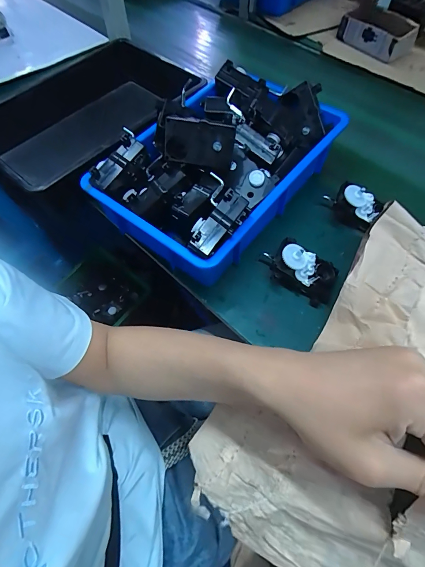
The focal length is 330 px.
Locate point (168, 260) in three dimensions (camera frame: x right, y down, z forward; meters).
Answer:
(-0.073, -0.038, 0.544)

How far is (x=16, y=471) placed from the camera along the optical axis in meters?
0.235

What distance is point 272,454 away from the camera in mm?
293

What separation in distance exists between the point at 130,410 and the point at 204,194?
0.339 m

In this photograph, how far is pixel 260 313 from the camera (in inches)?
19.94

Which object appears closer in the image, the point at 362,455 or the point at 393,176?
the point at 362,455

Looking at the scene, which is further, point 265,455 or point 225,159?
point 225,159

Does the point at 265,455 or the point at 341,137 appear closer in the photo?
the point at 265,455

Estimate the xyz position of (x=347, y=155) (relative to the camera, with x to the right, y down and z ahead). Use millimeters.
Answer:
(290, -276, 701)

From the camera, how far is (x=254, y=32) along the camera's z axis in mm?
1002

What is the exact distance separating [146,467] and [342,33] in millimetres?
1212

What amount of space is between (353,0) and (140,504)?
1.370m

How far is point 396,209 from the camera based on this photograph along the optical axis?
1.474ft

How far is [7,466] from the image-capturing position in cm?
22.7

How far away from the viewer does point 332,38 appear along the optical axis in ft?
3.195

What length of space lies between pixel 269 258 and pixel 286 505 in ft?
1.128

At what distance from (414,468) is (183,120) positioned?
468mm

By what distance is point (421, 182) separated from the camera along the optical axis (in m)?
0.637

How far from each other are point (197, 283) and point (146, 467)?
0.890ft

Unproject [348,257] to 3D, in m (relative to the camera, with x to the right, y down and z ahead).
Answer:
(0.231, -0.045, 0.553)

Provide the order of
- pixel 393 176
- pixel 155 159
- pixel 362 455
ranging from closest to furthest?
1. pixel 362 455
2. pixel 155 159
3. pixel 393 176

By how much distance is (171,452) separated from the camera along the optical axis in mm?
469

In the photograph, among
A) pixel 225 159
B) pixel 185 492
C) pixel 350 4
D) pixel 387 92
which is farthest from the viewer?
pixel 350 4
